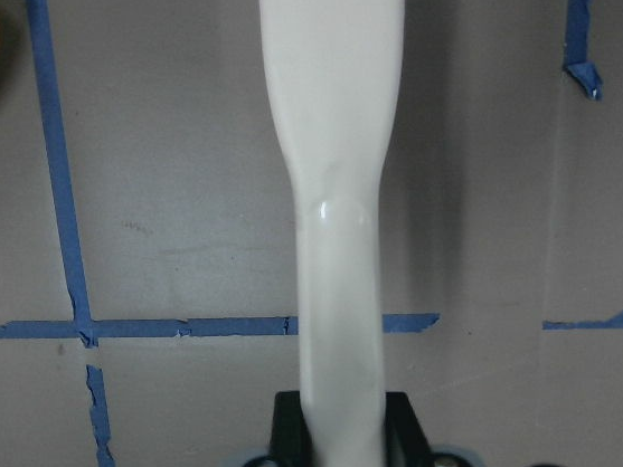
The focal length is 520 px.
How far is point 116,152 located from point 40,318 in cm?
10.0

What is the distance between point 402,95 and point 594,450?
0.699 feet

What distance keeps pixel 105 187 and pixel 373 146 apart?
164 millimetres

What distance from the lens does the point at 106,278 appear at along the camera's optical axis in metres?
0.266

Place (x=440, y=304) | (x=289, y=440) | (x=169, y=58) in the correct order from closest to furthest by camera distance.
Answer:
(x=289, y=440), (x=169, y=58), (x=440, y=304)

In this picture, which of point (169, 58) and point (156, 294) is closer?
point (169, 58)

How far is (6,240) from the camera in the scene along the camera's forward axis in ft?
0.863

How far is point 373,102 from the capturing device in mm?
140

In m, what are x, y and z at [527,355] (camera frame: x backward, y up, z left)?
(-0.267, -0.063, -0.110)

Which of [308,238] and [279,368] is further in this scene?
[279,368]

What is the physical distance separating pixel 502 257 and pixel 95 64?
0.706 ft

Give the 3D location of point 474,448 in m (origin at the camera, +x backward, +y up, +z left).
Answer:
(-0.280, -0.116, -0.088)

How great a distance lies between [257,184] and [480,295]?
0.404ft

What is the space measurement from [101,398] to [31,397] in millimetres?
39

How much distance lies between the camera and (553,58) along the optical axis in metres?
0.234

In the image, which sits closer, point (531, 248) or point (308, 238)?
point (308, 238)

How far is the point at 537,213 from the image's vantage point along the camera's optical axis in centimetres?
25.0

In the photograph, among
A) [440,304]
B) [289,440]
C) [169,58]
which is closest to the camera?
[289,440]

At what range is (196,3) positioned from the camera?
0.235 metres

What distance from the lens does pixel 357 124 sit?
5.50 inches

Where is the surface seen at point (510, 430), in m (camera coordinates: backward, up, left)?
(-0.276, -0.105, -0.105)

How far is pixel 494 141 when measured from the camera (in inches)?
9.58

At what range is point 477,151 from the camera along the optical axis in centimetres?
24.5
